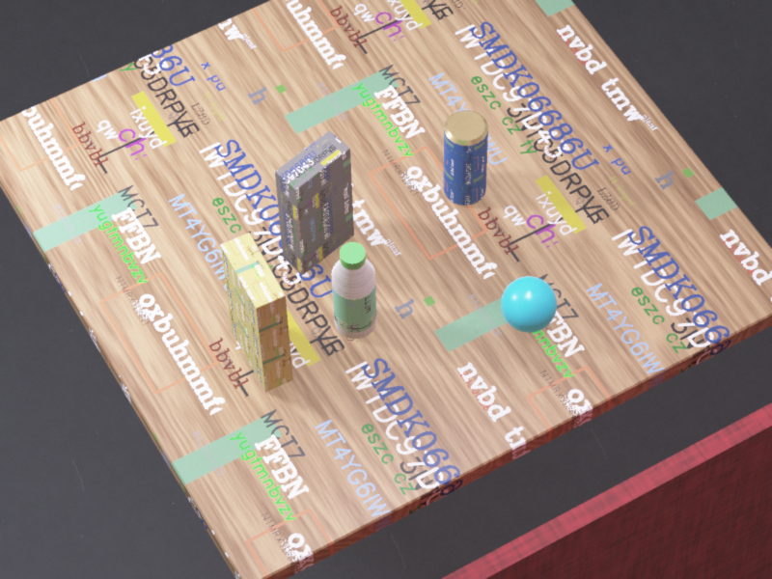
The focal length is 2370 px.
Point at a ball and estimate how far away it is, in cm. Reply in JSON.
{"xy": [529, 304], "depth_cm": 278.8}
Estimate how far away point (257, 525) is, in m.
2.704
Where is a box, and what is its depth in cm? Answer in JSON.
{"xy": [257, 312], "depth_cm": 265.1}
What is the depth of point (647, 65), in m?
3.954
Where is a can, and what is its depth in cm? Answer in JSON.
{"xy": [465, 157], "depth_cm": 285.1}
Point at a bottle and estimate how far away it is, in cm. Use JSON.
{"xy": [354, 292], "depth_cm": 275.3}
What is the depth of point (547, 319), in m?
2.803
